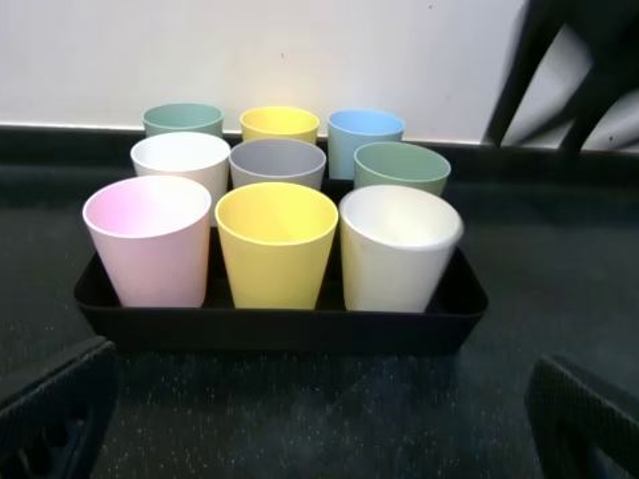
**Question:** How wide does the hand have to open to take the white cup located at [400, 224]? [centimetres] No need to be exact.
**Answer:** Around 7 centimetres across.

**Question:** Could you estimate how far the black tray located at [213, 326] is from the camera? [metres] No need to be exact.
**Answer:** Maybe 0.26 metres.

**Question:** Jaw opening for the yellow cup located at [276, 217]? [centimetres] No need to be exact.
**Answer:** roughly 6 centimetres

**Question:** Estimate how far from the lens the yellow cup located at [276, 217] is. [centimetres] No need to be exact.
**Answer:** The yellow cup located at [276, 217] sits about 29 centimetres away.

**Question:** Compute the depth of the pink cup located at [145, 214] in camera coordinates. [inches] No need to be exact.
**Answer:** Roughly 11 inches.

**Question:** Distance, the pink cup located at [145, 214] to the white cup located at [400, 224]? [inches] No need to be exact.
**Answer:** About 7 inches.

